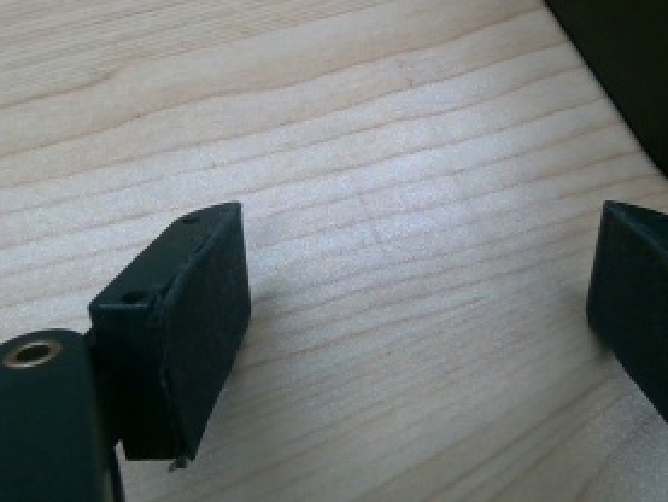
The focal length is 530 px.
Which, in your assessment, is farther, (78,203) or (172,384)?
(78,203)

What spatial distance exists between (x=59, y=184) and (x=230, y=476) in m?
0.075

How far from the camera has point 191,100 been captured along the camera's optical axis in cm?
13.1

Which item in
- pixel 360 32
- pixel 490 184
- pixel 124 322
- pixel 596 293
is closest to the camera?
pixel 124 322

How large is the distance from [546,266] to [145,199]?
8.7 cm

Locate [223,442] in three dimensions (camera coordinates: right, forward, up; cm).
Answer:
(-1.9, 9.5, -3.4)

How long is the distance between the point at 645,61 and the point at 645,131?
15mm

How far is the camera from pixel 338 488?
9.0 centimetres

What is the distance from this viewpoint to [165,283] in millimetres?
71

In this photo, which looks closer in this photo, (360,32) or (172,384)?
(172,384)

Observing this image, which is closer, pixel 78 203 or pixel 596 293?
pixel 596 293

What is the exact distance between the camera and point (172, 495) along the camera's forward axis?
92 millimetres

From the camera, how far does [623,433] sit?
8.9cm

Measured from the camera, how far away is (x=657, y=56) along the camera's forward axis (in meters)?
0.101

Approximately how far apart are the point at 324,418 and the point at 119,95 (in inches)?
3.65

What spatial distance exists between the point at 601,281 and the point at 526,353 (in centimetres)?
2.0

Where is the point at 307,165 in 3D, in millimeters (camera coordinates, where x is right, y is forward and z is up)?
(-6, 120, 19)

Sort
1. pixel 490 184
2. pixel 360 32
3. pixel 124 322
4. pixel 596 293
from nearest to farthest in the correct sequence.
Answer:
pixel 124 322, pixel 596 293, pixel 490 184, pixel 360 32

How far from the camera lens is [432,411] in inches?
3.69

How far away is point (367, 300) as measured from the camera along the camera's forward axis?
4.10 inches

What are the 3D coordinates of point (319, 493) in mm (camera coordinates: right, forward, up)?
(-2, 90, -41)

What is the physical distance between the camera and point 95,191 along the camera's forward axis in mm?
121

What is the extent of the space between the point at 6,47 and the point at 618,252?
0.503 ft
